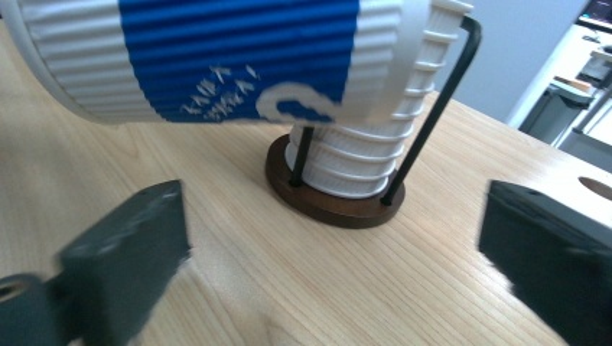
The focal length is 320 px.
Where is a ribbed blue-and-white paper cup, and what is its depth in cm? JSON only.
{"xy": [136, 61], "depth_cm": 7.7}
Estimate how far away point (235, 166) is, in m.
0.23
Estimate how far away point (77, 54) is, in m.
0.08
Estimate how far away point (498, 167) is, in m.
0.34
